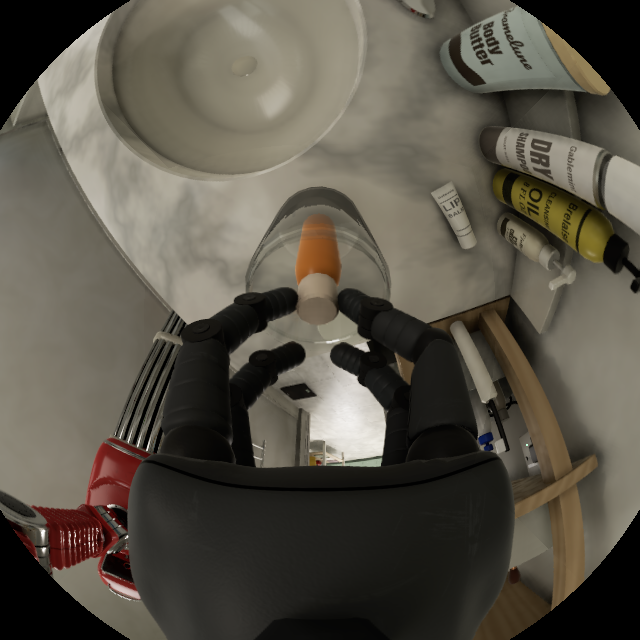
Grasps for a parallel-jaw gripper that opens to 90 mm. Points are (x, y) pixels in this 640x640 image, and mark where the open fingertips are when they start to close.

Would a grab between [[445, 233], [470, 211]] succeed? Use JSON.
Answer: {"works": true}

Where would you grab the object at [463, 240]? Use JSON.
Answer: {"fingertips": [[439, 225], [469, 209]]}

